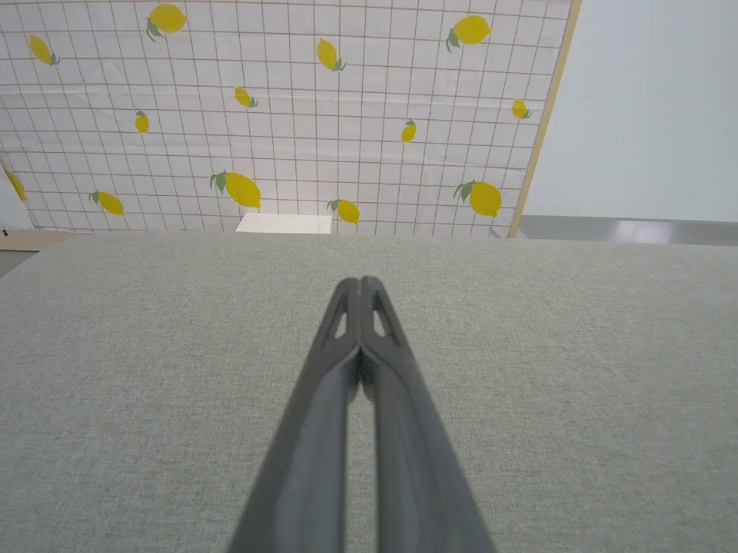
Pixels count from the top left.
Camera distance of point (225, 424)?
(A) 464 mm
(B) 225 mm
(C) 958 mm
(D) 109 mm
B

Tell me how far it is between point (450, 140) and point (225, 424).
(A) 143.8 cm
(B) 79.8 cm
B

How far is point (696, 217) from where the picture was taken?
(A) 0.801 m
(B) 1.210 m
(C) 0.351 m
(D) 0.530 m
B

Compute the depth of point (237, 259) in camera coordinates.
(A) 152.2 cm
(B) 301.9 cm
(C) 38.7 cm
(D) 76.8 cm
C

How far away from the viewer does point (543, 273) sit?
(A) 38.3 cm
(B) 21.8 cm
A

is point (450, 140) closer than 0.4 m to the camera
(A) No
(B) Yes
A

